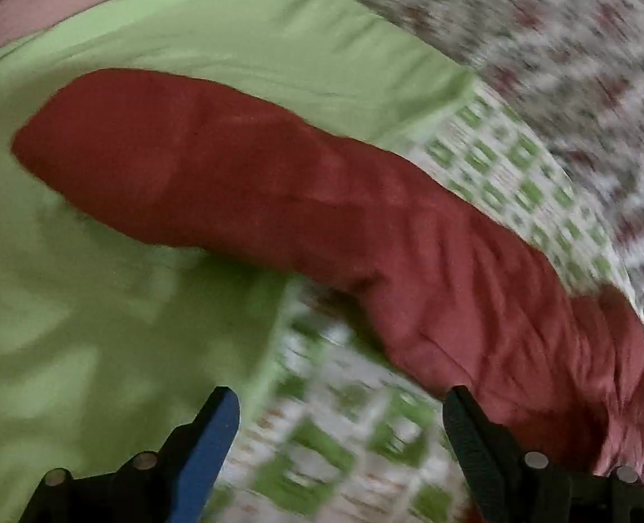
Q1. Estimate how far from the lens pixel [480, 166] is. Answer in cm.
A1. About 36.4 centimetres from the camera.

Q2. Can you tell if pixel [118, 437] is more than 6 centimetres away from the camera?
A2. Yes.

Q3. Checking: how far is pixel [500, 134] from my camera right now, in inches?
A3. Maybe 14.4 inches.

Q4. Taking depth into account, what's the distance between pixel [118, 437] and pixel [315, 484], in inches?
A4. It comes to 3.6 inches.

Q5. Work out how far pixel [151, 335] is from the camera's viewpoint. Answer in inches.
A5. That's 5.0 inches.

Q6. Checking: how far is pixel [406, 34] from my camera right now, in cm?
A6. It's about 36.9 centimetres away.

